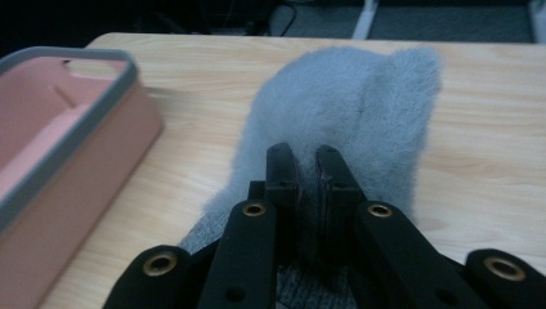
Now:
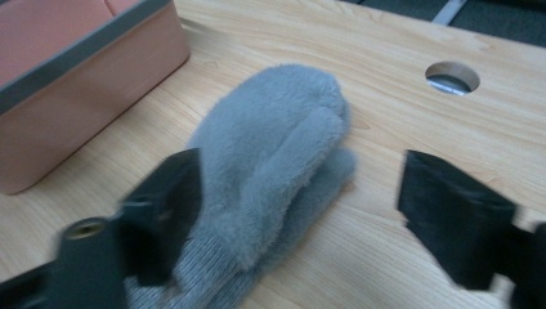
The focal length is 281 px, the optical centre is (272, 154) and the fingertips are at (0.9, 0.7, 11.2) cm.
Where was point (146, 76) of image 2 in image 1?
[127, 157]
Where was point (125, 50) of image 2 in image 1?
[103, 139]
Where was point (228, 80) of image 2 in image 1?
[214, 138]
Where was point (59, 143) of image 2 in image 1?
[47, 264]
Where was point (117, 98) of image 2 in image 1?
[104, 188]
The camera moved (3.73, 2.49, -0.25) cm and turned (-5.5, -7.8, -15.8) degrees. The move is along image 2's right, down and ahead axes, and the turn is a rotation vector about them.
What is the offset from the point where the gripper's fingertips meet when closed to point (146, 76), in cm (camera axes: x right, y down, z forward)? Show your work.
Match in image 1: (127, 157)
Lens distortion: small
Corrected for the turn = (127, 157) rotated by (5.5, 7.8, 15.8) degrees = (179, 98)
Parallax in x = 179 - 146 = 33 px
Pixels from centre = 179 - 272 = -93 px
Depth = (focal length · move right - pixels from centre · move ahead) / parallax = (281 · 3.73 - (-93) · (-0.25)) / 33 = (1048.13 - 23.25) / 33 = 1024.88 / 33 = 31.1 cm
Right of the camera = (x - centre x) · depth / focal length = (146 - 272) · 31.1 / 281 = -13.9 cm
Down from the camera = (y - centre y) · depth / focal length = (76 - 154) · 31.1 / 281 = -8.6 cm
From the fingertips = (right, down, depth) - fingertips = (-13.9, -8.6, 31.1) - (0.9, 0.7, 11.2) = (-14.8, -9.3, 19.9) cm
Would the fingertips close on that exact spot? no
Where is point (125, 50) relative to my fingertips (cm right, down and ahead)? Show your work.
Match in image 1: (103, 139)
Lens distortion: small
Corrected for the turn = (103, 139) rotated by (5.5, 7.8, 15.8) degrees = (162, 76)
Parallax in x = 162 - 125 = 37 px
Pixels from centre = 162 - 272 = -110 px
Depth = (focal length · move right - pixels from centre · move ahead) / parallax = (281 · 3.73 - (-110) · (-0.25)) / 37 = (1048.13 - 27.5) / 37 = 1020.63 / 37 = 27.6 cm
Right of the camera ≈ -14.6 cm
Down from the camera ≈ -10.3 cm
From the fingertips = (right, down, depth) - fingertips = (-14.6, -10.3, 27.6) - (0.9, 0.7, 11.2) = (-15.5, -11.0, 16.4) cm
Would the fingertips close on that exact spot? no
